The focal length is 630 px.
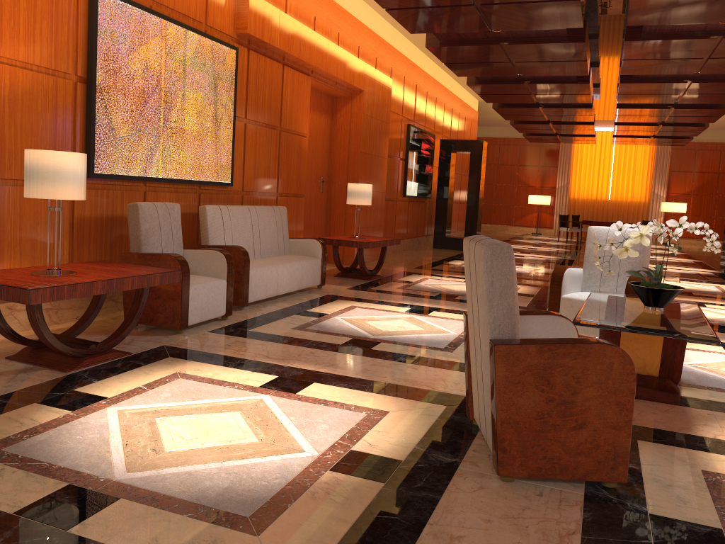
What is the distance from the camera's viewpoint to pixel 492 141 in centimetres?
2527

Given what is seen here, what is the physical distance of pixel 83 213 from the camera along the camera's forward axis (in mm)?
4876

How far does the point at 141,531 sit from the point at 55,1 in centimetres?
391

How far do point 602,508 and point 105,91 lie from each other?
4455 millimetres

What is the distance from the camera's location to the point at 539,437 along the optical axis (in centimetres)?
247

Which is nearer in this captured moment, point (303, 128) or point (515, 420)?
point (515, 420)

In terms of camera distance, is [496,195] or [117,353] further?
[496,195]

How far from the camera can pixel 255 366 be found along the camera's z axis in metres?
3.97

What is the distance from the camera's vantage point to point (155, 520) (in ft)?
6.87

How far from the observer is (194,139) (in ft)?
19.7

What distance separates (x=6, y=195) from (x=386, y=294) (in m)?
4.12

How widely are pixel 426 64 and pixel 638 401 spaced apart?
1092 cm

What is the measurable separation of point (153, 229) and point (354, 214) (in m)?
5.19

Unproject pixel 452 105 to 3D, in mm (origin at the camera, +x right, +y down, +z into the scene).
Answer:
(2265, -3582, 15866)

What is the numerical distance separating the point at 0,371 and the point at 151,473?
1702 mm

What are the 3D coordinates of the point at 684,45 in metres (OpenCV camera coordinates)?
(4.16, -2.59, 8.09)

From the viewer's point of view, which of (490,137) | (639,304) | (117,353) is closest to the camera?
(117,353)

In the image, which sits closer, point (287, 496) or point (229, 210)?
point (287, 496)

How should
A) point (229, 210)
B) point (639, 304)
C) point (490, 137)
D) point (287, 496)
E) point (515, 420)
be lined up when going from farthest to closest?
point (490, 137)
point (229, 210)
point (639, 304)
point (515, 420)
point (287, 496)

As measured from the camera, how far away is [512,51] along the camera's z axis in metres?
8.92

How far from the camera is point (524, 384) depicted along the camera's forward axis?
2.45 m

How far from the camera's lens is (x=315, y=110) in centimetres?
938

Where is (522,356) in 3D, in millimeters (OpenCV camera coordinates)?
(624, 427, 2443)
